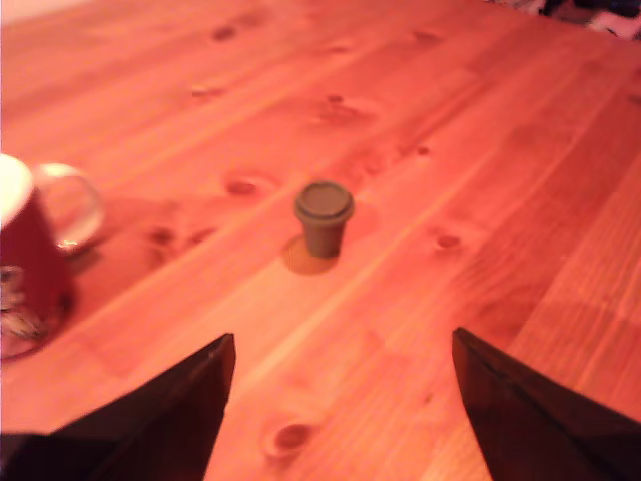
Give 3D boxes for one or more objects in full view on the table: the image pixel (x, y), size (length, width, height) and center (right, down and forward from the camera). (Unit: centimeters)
small brown cup: [324, 208]; [3.2, 3.1, 4.1]; [0.3, -0.8, 27.7] cm

